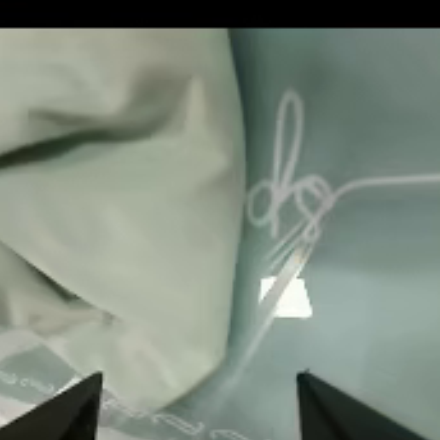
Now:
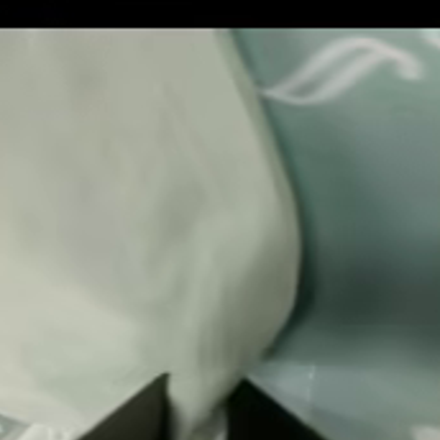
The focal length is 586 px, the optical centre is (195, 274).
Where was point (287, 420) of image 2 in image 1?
on the gripper
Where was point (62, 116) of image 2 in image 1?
out of view
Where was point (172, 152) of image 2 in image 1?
out of view
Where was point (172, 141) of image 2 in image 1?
out of view
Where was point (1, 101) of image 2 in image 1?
out of view
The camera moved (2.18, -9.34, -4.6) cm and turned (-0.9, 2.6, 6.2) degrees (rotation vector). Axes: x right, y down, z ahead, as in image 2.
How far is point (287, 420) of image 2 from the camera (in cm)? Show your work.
In image 1: it moves with the camera, so can't triangulate
Depth by eye ≈ 15.1 cm
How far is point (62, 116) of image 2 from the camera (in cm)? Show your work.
In image 1: out of view, so can't triangulate
Depth by eye ≈ 15.6 cm
